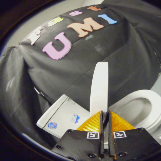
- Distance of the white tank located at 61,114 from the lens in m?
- 0.405 m.
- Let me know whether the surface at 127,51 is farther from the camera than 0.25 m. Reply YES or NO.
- YES.
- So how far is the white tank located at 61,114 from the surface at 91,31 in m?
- 0.861 m.
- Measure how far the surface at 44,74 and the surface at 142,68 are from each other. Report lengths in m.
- 1.073 m.
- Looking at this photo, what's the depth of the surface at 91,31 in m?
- 0.598 m.
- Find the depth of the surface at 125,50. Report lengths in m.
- 0.613 m.
